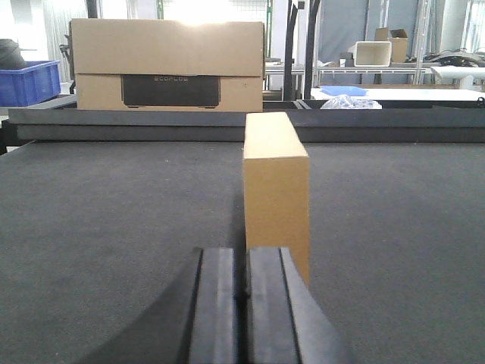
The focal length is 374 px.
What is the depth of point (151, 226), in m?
0.51
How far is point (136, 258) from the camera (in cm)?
43.3
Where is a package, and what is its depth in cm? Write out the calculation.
Pixel: (276, 200)
Endpoints: (244, 198), (308, 198)
Apparent size = 308 - 244 = 64 px
Actual size: about 5.3 cm
Distance from the camera = focal length * actual size / apparent size = 374 * 5.3 / 64 = 31.0 cm
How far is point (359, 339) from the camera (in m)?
0.32
